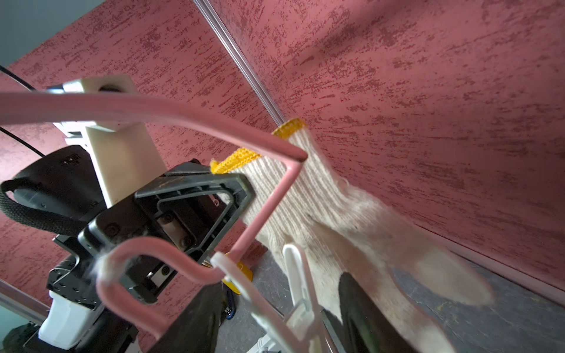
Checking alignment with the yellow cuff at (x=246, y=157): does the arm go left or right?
left
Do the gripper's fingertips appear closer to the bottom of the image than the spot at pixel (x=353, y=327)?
no
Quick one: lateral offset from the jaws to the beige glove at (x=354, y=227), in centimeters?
4 to the right
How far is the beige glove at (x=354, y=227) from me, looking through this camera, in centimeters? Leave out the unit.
11
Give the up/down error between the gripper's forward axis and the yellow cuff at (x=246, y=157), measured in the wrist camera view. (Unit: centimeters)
5 up
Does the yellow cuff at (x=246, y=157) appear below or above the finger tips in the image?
above
